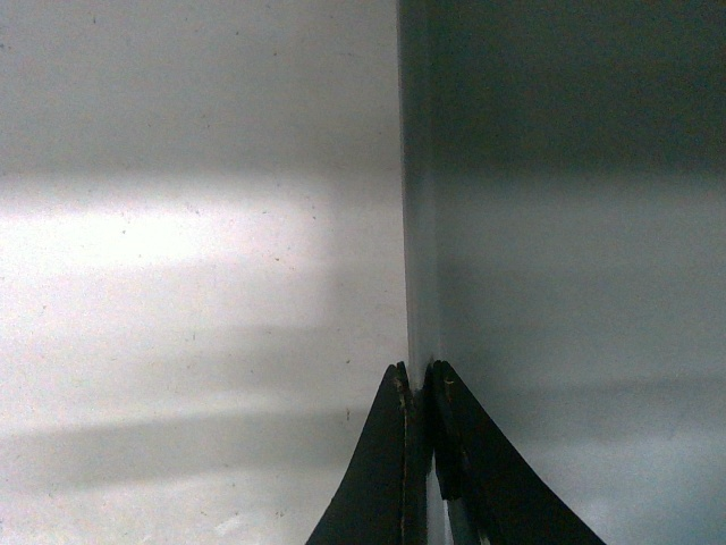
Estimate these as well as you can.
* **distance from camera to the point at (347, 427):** 107 mm
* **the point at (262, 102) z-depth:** 117 mm
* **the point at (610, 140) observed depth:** 114 mm
